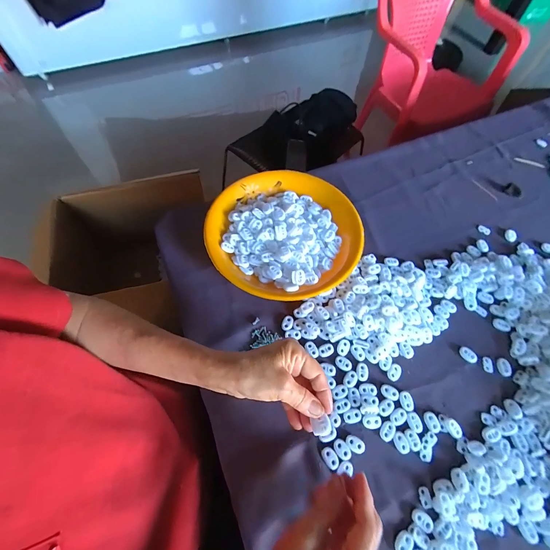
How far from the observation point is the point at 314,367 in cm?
27.9

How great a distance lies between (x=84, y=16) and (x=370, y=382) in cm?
222.5

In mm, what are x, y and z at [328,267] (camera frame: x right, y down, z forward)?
(81, -11, 419)

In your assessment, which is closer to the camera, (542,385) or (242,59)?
(542,385)

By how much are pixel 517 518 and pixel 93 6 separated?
7.809 ft

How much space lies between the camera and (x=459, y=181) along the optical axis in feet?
1.81

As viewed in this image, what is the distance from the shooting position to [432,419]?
0.35m

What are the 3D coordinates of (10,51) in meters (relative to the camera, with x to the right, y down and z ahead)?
(-1.588, -1.341, 1.662)

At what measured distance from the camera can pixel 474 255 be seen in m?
0.46

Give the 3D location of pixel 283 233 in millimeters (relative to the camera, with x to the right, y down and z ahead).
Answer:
(14, -65, 432)

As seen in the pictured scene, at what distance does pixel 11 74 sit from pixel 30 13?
0.51 m

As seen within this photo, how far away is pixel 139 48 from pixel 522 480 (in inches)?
105.03

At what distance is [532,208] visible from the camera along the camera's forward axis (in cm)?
52.3

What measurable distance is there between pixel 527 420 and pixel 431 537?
18.7 cm

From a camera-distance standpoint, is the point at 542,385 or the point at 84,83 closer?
the point at 542,385

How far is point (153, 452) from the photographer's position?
28.3cm

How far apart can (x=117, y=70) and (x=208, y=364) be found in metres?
2.25

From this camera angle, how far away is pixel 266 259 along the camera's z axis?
16.30 inches

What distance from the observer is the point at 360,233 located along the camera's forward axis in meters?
0.43

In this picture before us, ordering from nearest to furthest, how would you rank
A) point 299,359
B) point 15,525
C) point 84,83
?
1. point 15,525
2. point 299,359
3. point 84,83

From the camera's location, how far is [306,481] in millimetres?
312

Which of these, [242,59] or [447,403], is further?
[242,59]

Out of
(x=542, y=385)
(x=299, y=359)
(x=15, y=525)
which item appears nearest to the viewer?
(x=15, y=525)
